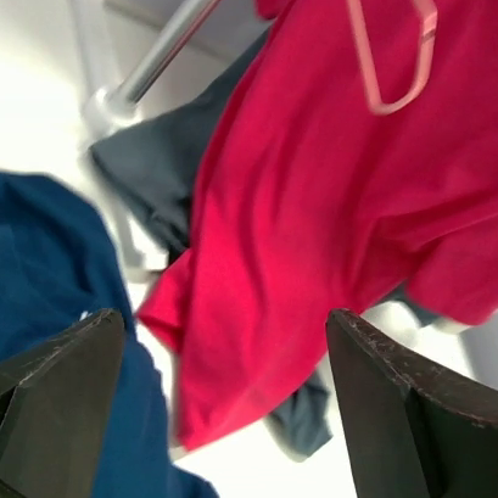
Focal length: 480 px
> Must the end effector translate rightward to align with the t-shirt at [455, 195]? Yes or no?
yes
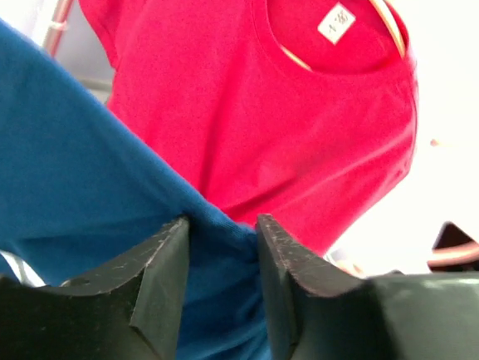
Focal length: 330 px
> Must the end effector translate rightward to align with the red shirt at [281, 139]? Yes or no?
yes
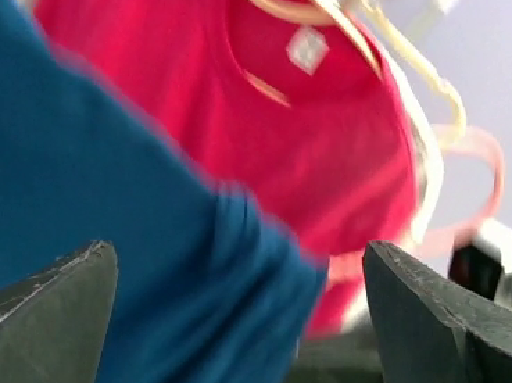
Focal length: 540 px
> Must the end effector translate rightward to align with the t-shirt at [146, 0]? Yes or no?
no
